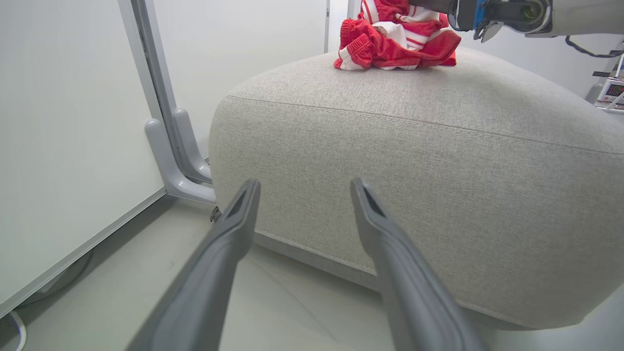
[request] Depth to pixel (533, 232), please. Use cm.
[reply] Approx. 22.6 cm
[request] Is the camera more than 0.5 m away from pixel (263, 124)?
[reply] No
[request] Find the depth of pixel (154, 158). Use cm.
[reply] Approx. 54.3 cm
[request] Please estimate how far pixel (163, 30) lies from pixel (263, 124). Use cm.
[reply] Approx. 38.8 cm
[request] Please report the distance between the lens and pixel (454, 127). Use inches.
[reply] Approx. 9.6 in
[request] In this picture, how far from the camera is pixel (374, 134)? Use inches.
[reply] Approx. 10.5 in
